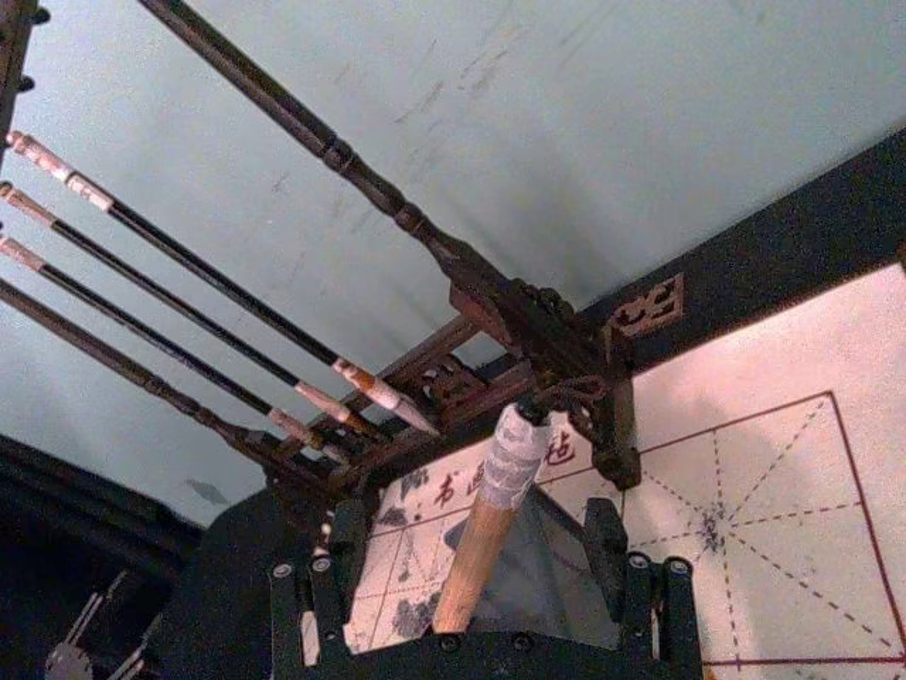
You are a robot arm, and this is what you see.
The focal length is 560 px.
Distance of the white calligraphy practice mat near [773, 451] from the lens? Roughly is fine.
23 cm
